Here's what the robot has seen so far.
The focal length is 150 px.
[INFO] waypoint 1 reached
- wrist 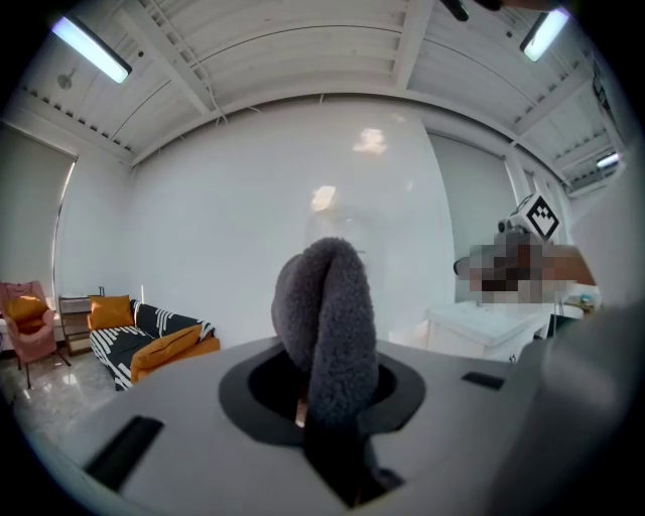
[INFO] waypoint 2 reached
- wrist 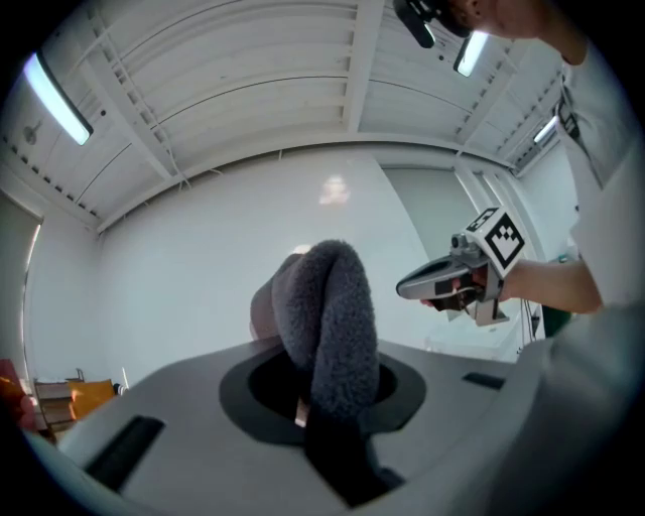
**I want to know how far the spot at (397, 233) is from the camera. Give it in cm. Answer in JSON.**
{"estimate_cm": 113.6}

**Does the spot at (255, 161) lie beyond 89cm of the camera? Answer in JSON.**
{"estimate": true}

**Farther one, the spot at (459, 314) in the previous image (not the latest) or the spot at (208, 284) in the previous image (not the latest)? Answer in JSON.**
{"estimate": "spot at (208, 284) in the previous image (not the latest)"}

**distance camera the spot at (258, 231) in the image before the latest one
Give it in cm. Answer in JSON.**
{"estimate_cm": 104.3}

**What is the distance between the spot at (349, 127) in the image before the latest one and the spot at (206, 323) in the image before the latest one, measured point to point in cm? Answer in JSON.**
{"estimate_cm": 202.2}

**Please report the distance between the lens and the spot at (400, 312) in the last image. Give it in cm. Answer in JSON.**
{"estimate_cm": 94.1}

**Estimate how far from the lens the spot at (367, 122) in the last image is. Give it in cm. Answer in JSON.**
{"estimate_cm": 129.7}

